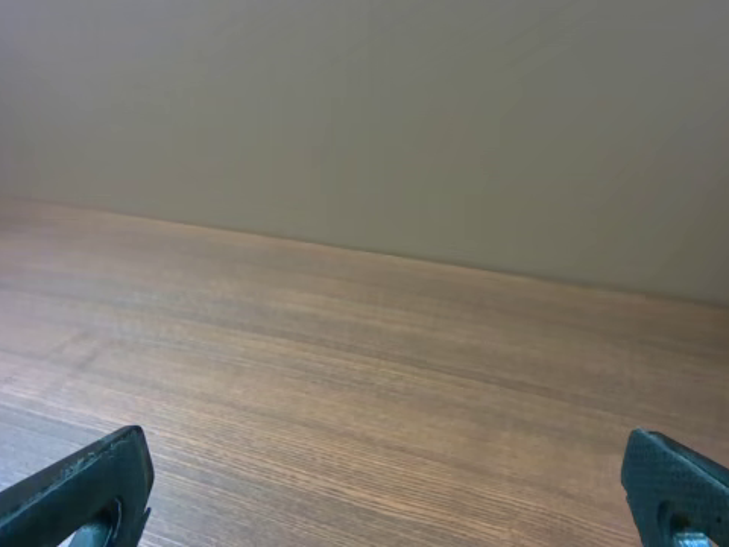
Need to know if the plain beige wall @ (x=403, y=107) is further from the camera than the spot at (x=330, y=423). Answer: Yep
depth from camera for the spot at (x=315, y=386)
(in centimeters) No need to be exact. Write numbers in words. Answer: Forty-one centimetres
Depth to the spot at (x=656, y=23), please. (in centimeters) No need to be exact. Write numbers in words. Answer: Forty-five centimetres
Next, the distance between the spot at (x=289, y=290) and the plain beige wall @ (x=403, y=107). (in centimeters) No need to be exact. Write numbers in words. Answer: Twenty-five centimetres
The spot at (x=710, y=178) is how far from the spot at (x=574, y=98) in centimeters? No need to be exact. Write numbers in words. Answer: Seventeen centimetres
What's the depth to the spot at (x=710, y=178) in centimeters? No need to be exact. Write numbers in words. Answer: Forty-nine centimetres
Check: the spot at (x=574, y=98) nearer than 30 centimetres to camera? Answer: Nope
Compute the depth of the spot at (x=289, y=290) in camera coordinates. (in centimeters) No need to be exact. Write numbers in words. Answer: Fifty-six centimetres
